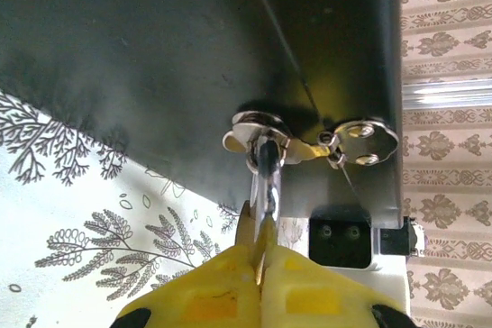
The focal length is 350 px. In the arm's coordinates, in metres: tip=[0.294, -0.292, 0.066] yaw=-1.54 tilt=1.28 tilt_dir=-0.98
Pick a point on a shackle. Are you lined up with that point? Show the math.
Shackle: at (268, 177)
Spot straight below the gripper: (112, 253)
Error right in the image: about -0.012 m, ignoring height (the point only appears right of the landing spot because of the viewpoint)
Error up in the image: about 0.023 m
Image right, in the arm's axes = (cos(yaw), sin(yaw)) = (cos(-1.54), sin(-1.54)) = (0.031, -1.000)
Image up, in the arm's axes = (-sin(yaw), cos(yaw)) = (1.000, 0.031)
Move = error right * image right + error up * image up = -0.012 * (0.031, -1.000) + 0.023 * (1.000, 0.031) = (0.023, 0.013) m
Goal = tip + move = (0.294, -0.292) + (0.023, 0.013) = (0.317, -0.279) m
Distance to move = sqrt(0.023^2 + 0.013^2) = 0.026 m
Lined up (within 0.02 m)? 0.026 >= 0.02, so no
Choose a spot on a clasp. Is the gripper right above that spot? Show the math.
Clasp: at (261, 130)
Spot straight below the gripper: (112, 253)
Error right in the image: about -0.010 m, ignoring height (the point only appears right of the landing spot because of the viewpoint)
Error up in the image: about 0.035 m
Image right, in the arm's axes = (cos(yaw), sin(yaw)) = (cos(-1.54), sin(-1.54)) = (0.031, -1.000)
Image up, in the arm's axes = (-sin(yaw), cos(yaw)) = (1.000, 0.031)
Move = error right * image right + error up * image up = -0.010 * (0.031, -1.000) + 0.035 * (1.000, 0.031) = (0.035, 0.011) m
Goal = tip + move = (0.294, -0.292) + (0.035, 0.011) = (0.329, -0.281) m
Distance to move = sqrt(0.035^2 + 0.011^2) = 0.037 m
Lined up (within 0.02 m)? 0.037 >= 0.02, so no
